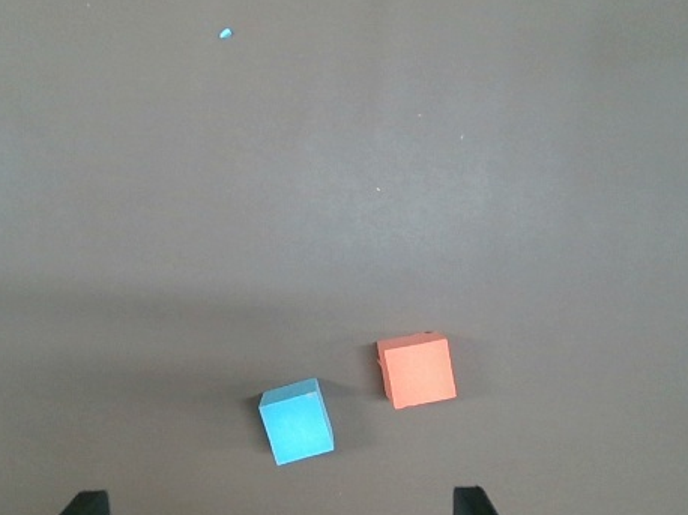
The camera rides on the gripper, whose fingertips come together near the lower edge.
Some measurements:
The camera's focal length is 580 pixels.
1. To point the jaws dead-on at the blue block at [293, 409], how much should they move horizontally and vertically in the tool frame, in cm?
The alignment correction needed for the blue block at [293, 409] in the gripper's frame is 1.3 centimetres left and 10.6 centimetres down.
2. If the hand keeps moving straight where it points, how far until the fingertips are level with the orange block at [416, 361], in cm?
To be level with the orange block at [416, 361], the gripper must still advance 38.8 centimetres.
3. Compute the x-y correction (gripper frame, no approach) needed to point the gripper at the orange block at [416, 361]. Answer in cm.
To line the gripper up with the orange block at [416, 361] in its own frame, it should move 10.5 centimetres right and 5.9 centimetres down.
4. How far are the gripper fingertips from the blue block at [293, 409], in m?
The distance from the fingertips to the blue block at [293, 409] is 0.403 metres.
